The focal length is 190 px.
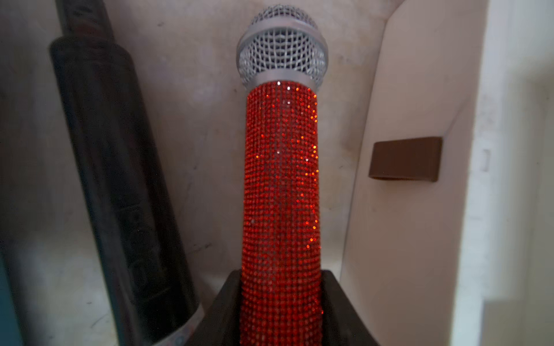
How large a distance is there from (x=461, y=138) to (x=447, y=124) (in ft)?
0.033

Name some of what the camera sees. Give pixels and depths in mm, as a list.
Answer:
- black microphone (120,179): 90 mm

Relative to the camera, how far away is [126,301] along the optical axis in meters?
0.082

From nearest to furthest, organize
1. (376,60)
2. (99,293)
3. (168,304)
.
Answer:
(168,304), (99,293), (376,60)

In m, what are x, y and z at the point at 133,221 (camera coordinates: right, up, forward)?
(-0.067, -0.022, 0.089)

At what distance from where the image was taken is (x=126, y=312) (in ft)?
0.268

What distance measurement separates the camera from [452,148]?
86mm

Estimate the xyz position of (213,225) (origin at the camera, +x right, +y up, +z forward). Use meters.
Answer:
(-0.042, -0.032, 0.123)

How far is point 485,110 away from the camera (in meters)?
0.080

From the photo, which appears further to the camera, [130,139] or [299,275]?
[130,139]

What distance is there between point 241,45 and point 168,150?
72 mm

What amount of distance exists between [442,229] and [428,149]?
1.37 inches

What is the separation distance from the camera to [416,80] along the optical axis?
11.2 cm

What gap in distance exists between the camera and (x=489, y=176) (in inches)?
3.10

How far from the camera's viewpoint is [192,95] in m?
0.123

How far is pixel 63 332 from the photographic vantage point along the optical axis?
10.4 cm

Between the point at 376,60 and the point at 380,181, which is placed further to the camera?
the point at 376,60

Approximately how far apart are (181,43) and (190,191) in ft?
0.289
